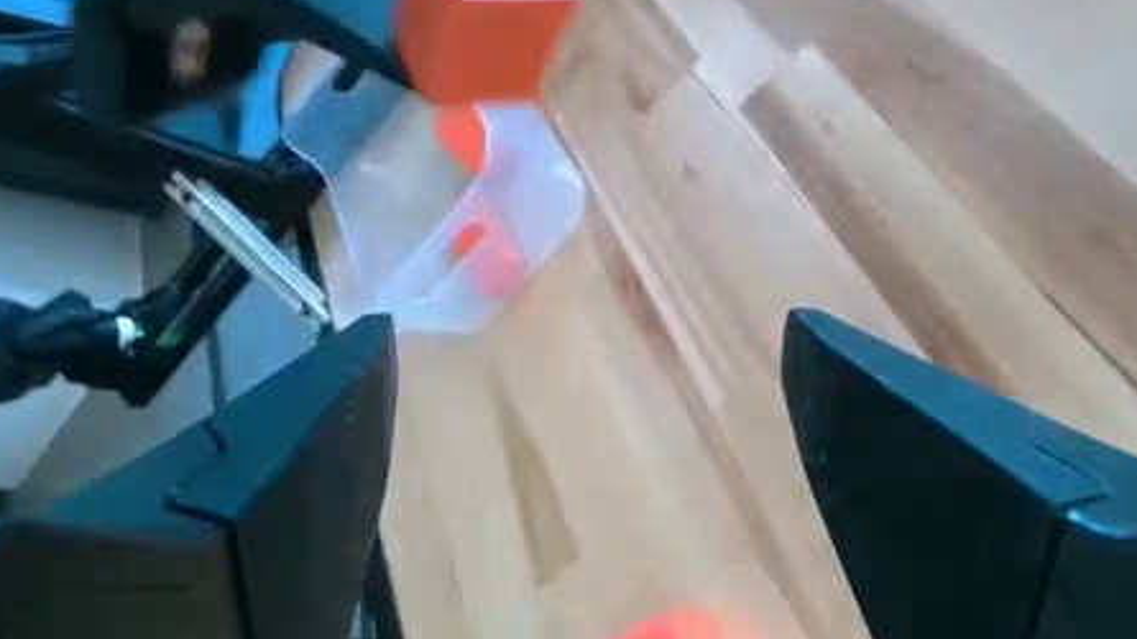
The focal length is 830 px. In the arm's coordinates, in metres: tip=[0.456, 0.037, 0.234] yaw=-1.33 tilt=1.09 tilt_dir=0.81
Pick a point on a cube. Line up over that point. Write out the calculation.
Cube: pixel (484, 14)
Spot straight below the gripper: (1108, 512)
Offset right in the image ~ -0.034 m
Offset up in the image ~ 0.080 m
Image right, in the arm's axes = (cos(yaw), sin(yaw)) = (cos(-1.33), sin(-1.33)) = (0.238, -0.971)
Image up, in the arm's axes = (-sin(yaw), cos(yaw)) = (0.971, 0.238)
Move = offset right * image right + offset up * image up = -0.034 * (0.238, -0.971) + 0.080 * (0.971, 0.238) = (0.070, 0.052) m
Target = tip + move = (0.456, 0.037) + (0.070, 0.052) = (0.526, 0.089) m
Length of the move = sqrt(0.070**2 + 0.052**2) = 0.087 m
Lined up already (within 0.02 m)? 0.087 >= 0.02, so no
